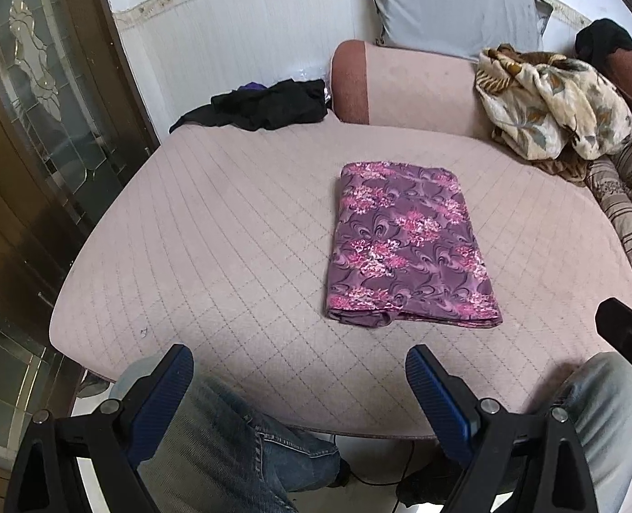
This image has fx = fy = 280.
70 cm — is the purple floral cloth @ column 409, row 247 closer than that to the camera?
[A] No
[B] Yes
B
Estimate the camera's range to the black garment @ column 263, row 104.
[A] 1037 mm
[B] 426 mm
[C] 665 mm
C
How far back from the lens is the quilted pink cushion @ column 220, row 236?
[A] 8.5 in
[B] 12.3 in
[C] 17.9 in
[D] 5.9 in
C
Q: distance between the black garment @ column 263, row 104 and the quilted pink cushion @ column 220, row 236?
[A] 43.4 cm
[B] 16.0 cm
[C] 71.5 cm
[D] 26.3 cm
A
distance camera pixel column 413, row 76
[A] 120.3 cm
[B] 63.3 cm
B
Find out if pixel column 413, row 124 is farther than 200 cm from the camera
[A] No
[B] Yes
A
